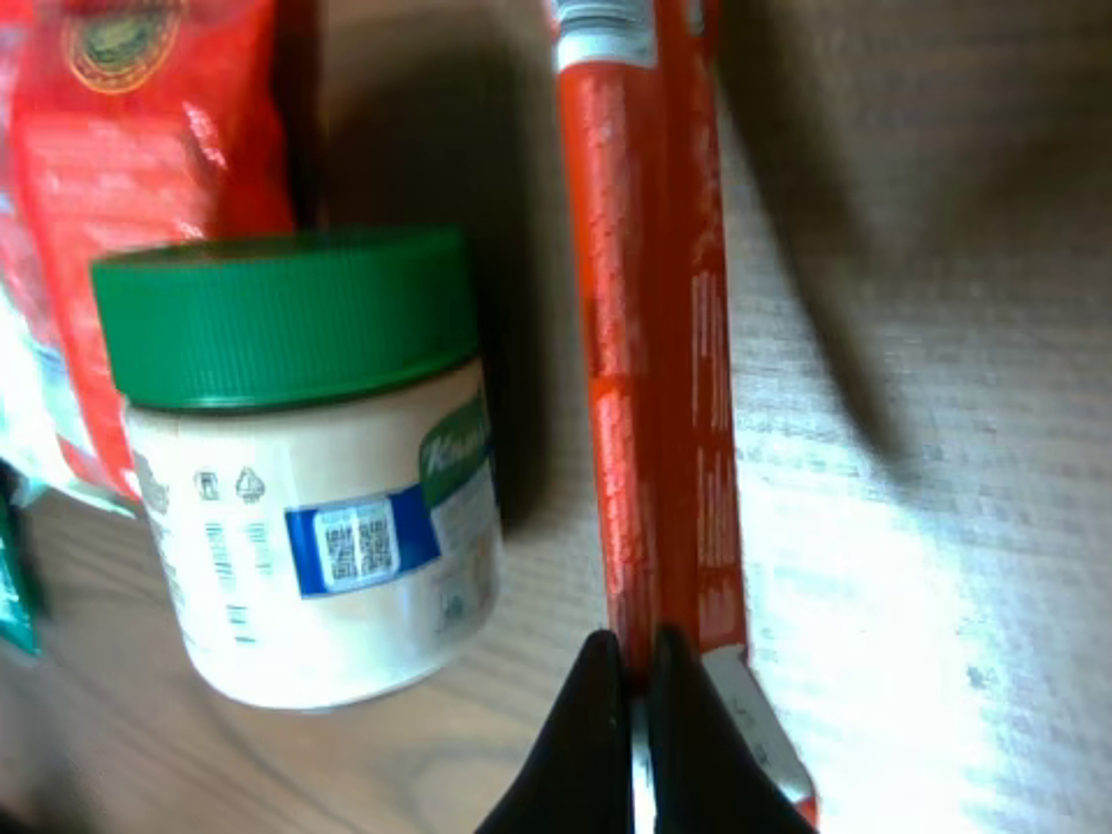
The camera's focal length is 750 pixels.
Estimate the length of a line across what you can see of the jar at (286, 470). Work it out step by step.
Physical size ≈ 6.1 cm
Endpoints: (141, 495), (490, 437)
Apparent size = √((490 - 141)² + (495 - 437)²) = 354 px
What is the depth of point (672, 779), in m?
0.06
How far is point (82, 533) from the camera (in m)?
0.28
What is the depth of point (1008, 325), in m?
0.12
